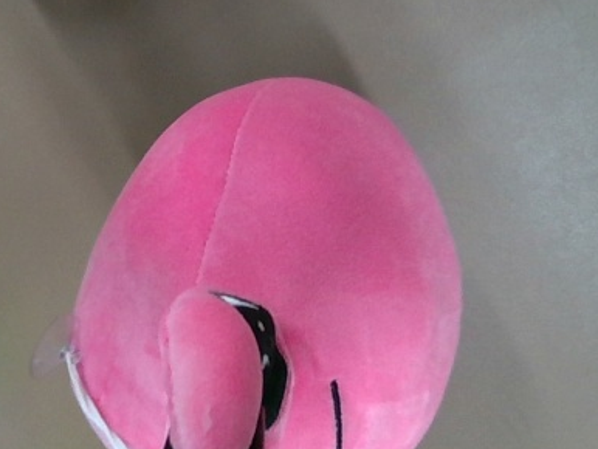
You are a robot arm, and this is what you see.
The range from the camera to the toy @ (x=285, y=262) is 18.6 cm.
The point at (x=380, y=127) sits 22.6 cm from the camera.
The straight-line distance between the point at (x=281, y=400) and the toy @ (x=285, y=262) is 4.2 cm.
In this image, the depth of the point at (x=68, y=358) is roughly 19.9 cm.
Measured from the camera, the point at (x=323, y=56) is 41.7 cm away.
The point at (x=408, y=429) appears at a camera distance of 20.0 cm.
